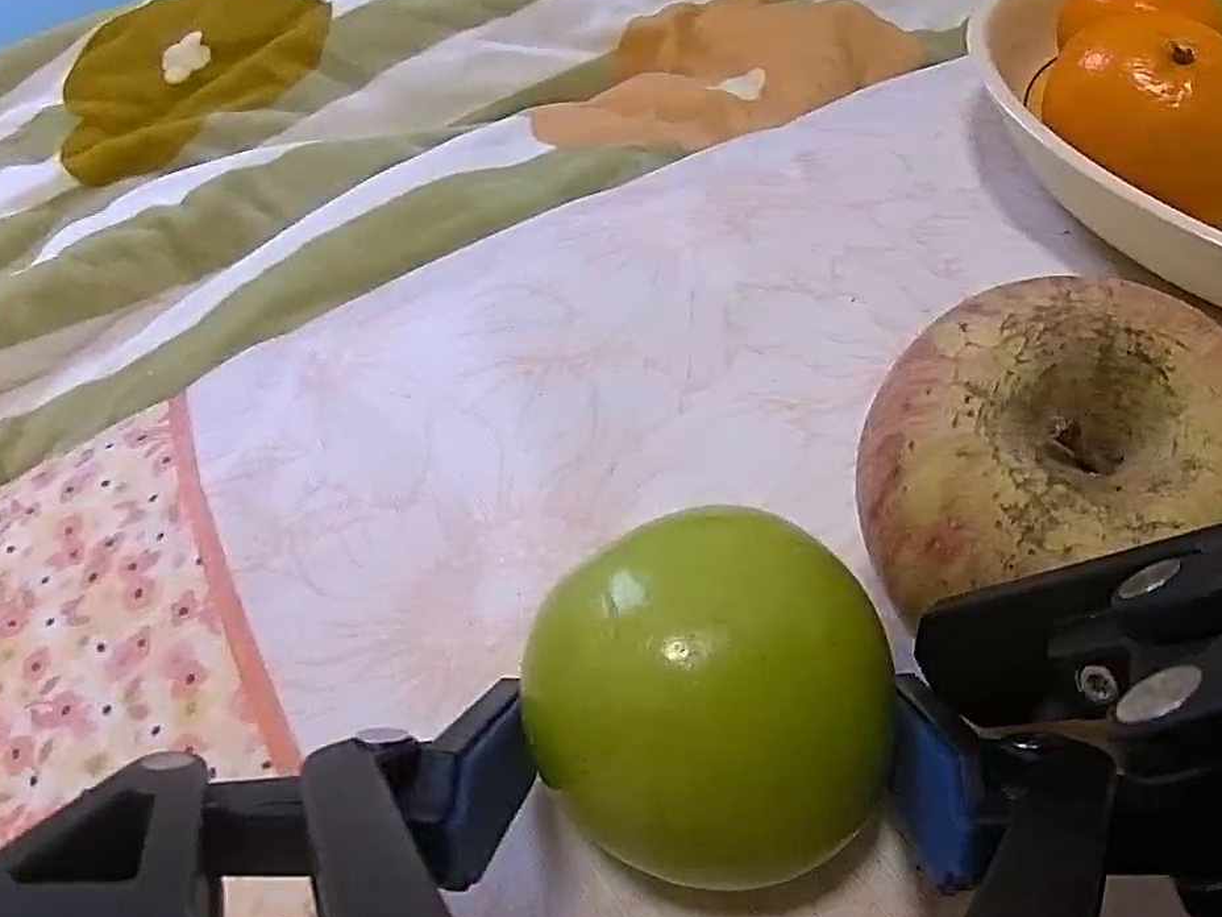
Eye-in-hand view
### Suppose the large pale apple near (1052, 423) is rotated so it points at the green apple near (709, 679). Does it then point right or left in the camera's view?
left

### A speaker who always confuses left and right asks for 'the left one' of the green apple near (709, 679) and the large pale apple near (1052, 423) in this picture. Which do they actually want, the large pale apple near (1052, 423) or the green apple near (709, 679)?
the large pale apple

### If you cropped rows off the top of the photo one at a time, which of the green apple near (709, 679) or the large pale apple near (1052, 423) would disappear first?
the large pale apple

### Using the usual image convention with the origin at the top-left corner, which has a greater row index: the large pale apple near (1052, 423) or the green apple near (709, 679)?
the green apple

